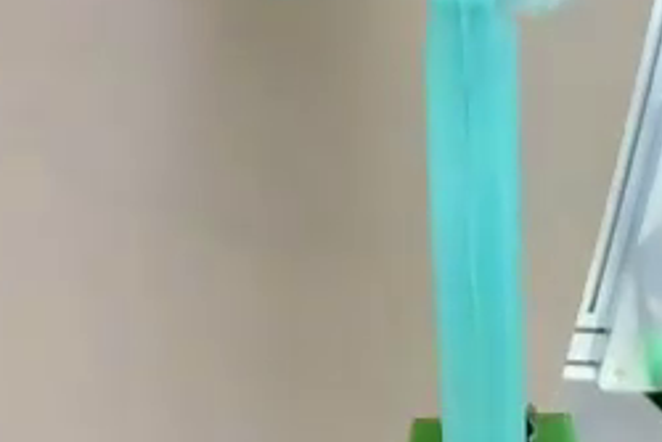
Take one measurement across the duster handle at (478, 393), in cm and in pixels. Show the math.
Physical size ≈ 1.0 cm
Endpoints: (439, 395), (526, 392)
Size in the image = √((526 - 439)² + (395 - 392)²) = 87 px
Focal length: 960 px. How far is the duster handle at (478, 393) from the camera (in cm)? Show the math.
Distance = focal length · physical size / size in the image = 960 · 1.0 / 87 = 11.0 cm
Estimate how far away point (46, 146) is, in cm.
46.2
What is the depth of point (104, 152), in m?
0.470
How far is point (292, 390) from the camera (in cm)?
54.7
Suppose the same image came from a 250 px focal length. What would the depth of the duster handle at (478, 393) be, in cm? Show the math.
Distance = focal length · physical size / size in the image = 250 · 1.0 / 87 = 2.9 cm
